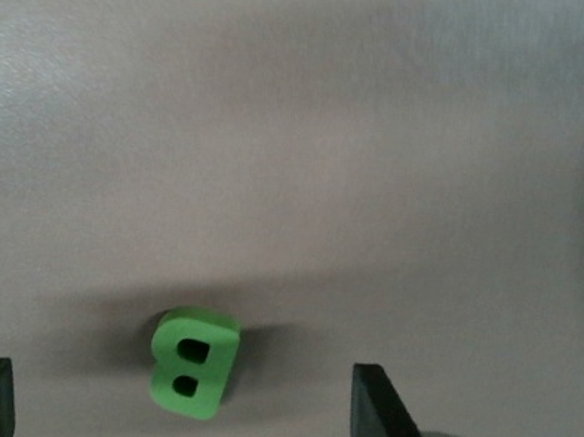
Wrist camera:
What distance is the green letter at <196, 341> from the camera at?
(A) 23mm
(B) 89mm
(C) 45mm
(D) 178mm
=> D
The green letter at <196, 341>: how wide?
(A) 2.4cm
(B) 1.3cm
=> A
